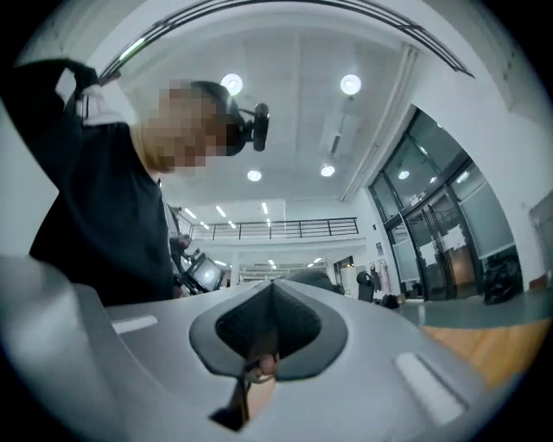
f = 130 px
**Question:** Which is closer: the spot at 336,210, the spot at 359,177?
**Answer:** The spot at 359,177

**Question:** Which is closer: the spot at 266,99, the spot at 306,173?
**Answer:** The spot at 266,99

**Question:** Which is closer: the spot at 331,137, the spot at 234,184?
**Answer:** The spot at 331,137

**Question:** What is the direct line distance between the spot at 359,177 and the spot at 234,184? Answer in centimetres.
**Answer:** Roughly 479 cm

**Question:** Tell me the distance from the viewpoint to the spot at 220,243. Answer in centimetres.
**Answer:** Roughly 484 cm

